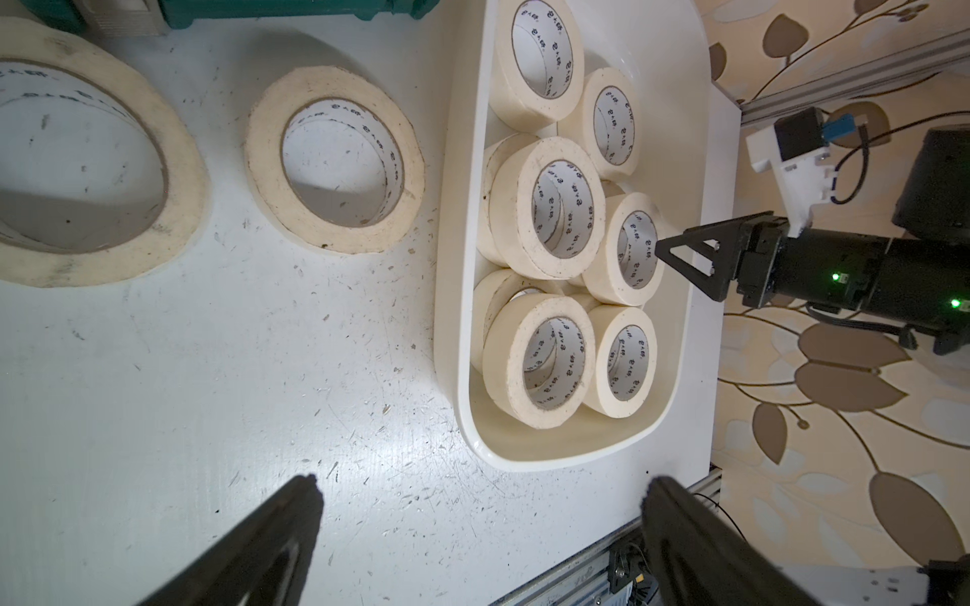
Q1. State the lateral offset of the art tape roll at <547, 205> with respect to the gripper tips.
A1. right 6.8 centimeters

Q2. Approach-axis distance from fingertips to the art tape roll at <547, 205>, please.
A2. 29.8 centimeters

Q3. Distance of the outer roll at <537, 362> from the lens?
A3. 35.1 centimeters

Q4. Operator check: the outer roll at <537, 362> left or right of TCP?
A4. right

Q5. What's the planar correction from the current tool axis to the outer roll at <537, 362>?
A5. right 5.6 centimeters, down 12.4 centimeters

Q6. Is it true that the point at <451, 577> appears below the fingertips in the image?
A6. yes

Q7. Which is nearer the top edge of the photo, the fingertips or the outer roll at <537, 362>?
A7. the outer roll at <537, 362>

